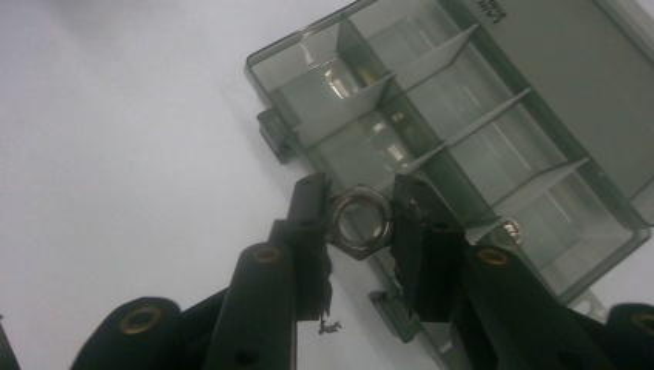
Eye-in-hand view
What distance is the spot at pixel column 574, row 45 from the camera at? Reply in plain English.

The depth is 9.4 in.

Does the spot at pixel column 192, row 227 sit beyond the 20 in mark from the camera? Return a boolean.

false

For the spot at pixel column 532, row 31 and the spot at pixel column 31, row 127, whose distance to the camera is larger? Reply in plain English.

It's the spot at pixel column 532, row 31.

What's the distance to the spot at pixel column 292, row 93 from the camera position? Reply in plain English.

Estimated at 8.7 in.

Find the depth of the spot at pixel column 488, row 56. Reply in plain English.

About 7.9 in from the camera.

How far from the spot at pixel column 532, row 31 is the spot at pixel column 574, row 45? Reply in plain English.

It comes to 1.2 in.

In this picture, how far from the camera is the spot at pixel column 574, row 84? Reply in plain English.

Around 9.1 in.

